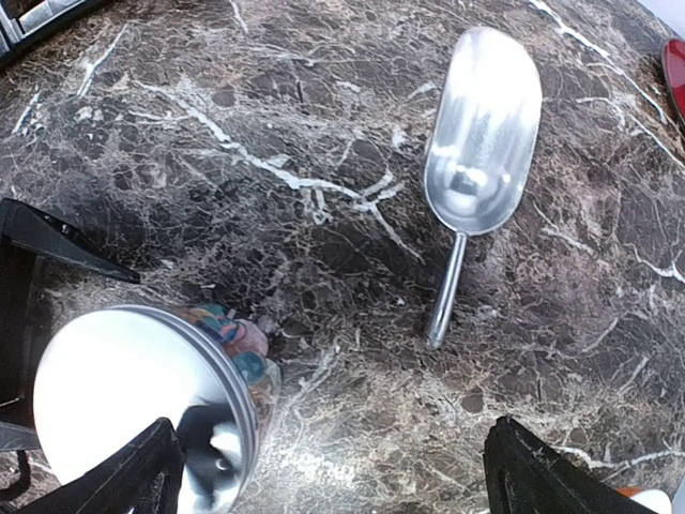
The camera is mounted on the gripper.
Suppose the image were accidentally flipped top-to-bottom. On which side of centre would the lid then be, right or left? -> left
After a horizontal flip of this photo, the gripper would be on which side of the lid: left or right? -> left
